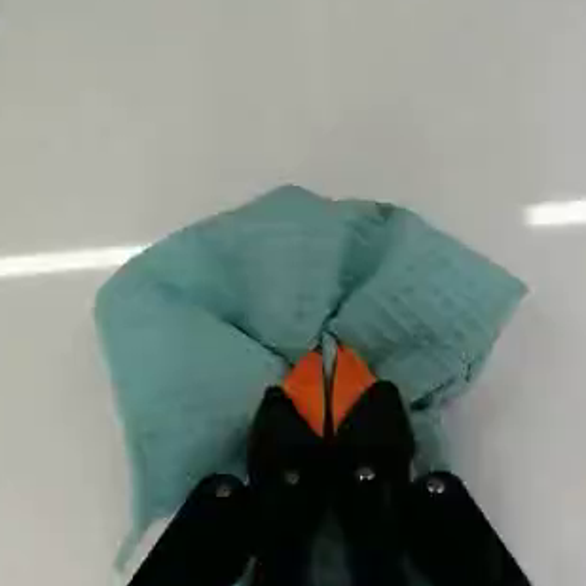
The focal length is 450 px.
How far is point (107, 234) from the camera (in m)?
0.243
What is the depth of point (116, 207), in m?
0.247
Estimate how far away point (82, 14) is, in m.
0.288
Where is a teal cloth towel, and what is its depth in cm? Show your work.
Pixel: (203, 323)
Edge pixels: (115, 384), (525, 288)
Span in pixels = sqrt((525 - 115)^2 + (384 - 288)^2) = 421 px
Physical span ≈ 16.9 cm
Depth = focal length * physical span / span in pixels = 450 * 16.9 / 421 = 18.1 cm
